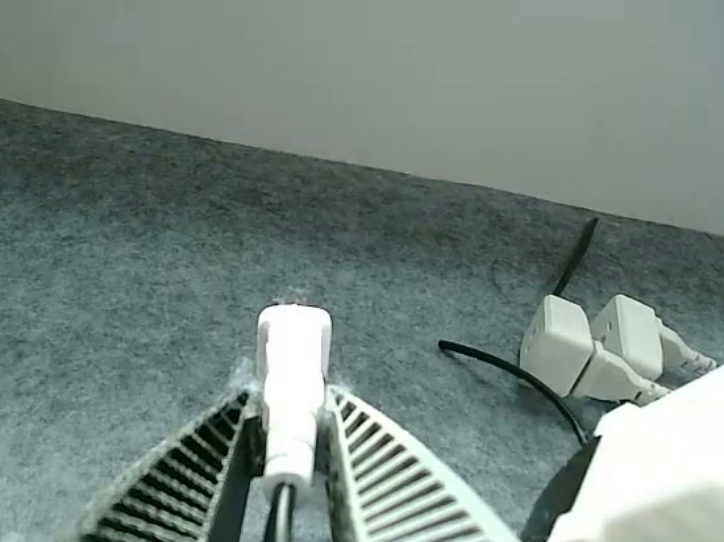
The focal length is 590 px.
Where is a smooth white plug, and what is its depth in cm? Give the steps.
Location: (295, 332)
Edge pixels: (264, 400), (323, 403)
Size in the image = sqrt((323 - 264)^2 + (403 - 400)^2) = 59 px
Actual size: about 1.2 cm
Depth = focal length * actual size / size in the image = 590 * 1.2 / 59 = 12.0 cm
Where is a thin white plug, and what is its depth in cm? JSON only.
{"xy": [678, 354], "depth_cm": 28.5}
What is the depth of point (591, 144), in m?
0.38
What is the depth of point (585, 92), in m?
0.36
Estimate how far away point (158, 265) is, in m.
0.28
